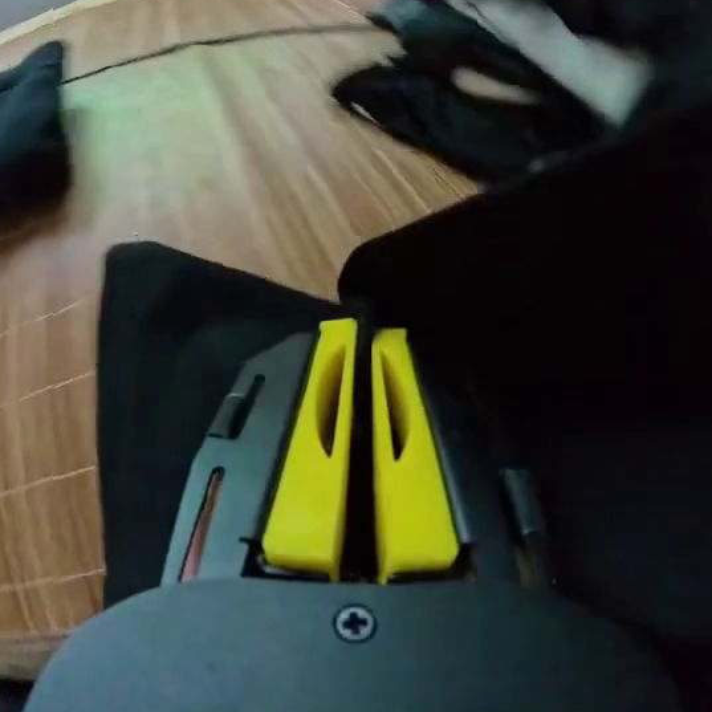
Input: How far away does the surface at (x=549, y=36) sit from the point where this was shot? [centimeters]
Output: 33.5 centimeters
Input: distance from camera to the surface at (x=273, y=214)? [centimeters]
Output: 29.0 centimeters
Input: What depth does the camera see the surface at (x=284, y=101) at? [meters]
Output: 0.370 meters
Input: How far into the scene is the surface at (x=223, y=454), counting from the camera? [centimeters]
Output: 7.8 centimeters
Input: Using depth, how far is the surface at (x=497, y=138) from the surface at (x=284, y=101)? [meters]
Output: 0.254 meters
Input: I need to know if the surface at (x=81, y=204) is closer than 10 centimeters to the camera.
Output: no
